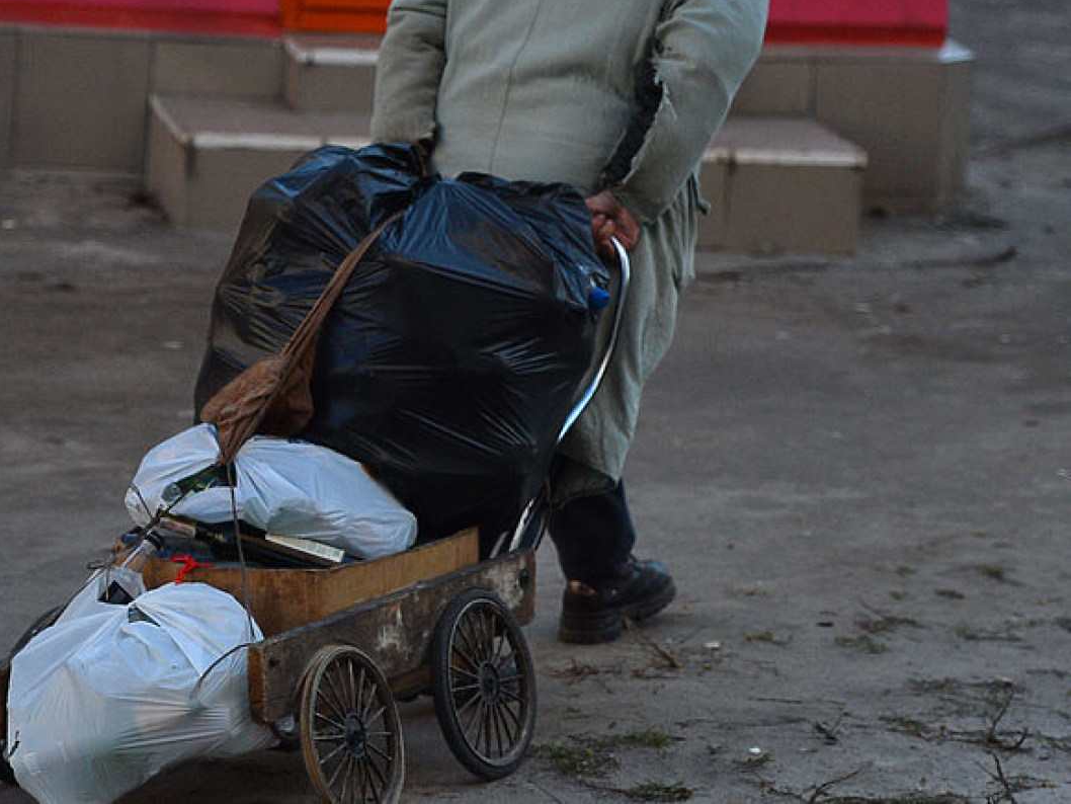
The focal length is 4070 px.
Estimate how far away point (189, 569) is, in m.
6.83
